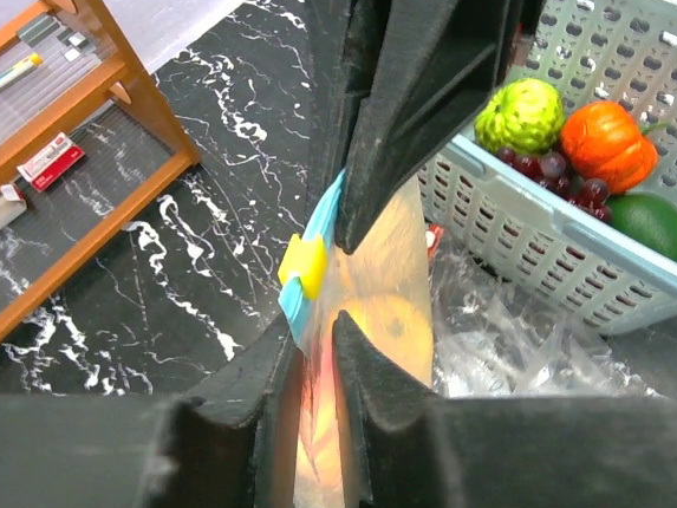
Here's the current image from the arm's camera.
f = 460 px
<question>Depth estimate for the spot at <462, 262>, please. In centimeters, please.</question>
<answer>The spot at <462, 262> sits about 44.3 cm away.</answer>
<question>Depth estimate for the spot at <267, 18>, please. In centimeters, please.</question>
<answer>The spot at <267, 18> sits about 61.7 cm away.</answer>
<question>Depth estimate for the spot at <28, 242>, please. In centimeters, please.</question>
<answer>The spot at <28, 242> sits about 51.0 cm away.</answer>
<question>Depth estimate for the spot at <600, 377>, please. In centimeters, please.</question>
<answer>The spot at <600, 377> sits about 37.6 cm away.</answer>
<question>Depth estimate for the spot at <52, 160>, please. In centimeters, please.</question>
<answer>The spot at <52, 160> sits about 52.8 cm away.</answer>
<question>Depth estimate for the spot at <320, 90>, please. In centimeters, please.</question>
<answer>The spot at <320, 90> sits about 13.3 cm away.</answer>
